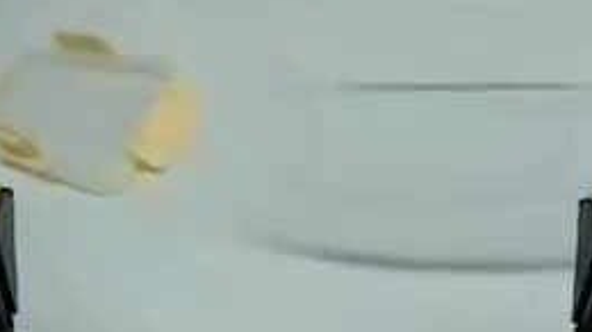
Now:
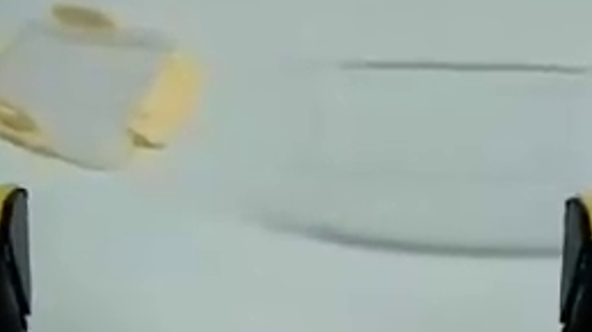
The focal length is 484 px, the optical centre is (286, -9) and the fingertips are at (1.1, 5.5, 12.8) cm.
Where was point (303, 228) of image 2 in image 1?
[305, 250]
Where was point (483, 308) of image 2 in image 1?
[486, 324]
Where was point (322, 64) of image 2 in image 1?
[319, 86]
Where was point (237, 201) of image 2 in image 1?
[237, 223]
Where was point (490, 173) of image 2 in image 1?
[490, 191]
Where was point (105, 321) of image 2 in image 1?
out of view
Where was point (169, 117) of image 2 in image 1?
[169, 141]
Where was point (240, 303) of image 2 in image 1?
[242, 323]
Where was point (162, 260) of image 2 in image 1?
[164, 281]
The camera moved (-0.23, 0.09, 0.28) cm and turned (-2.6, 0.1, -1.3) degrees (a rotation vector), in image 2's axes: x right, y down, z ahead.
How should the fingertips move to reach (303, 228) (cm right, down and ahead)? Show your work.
In image 1: (305, 250)
Lens distortion: too large to triangulate
Depth: about 20.2 cm
Right of the camera: about 0.8 cm
Down from the camera: about 10.8 cm
Offset = (right, down, depth) - fingertips = (0.8, 10.8, 20.2) - (1.1, 5.5, 12.8) = (-0.3, 5.3, 7.4) cm
Is that point where the fingertips would close? no
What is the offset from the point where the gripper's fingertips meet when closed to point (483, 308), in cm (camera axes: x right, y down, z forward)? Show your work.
In image 1: (486, 324)
Lens distortion: too large to triangulate
Depth: about 15.2 cm
Right of the camera: about 7.9 cm
Down from the camera: about 12.7 cm
Offset = (right, down, depth) - fingertips = (7.9, 12.7, 15.2) - (1.1, 5.5, 12.8) = (6.8, 7.2, 2.4) cm
Is that point where the fingertips would close? no
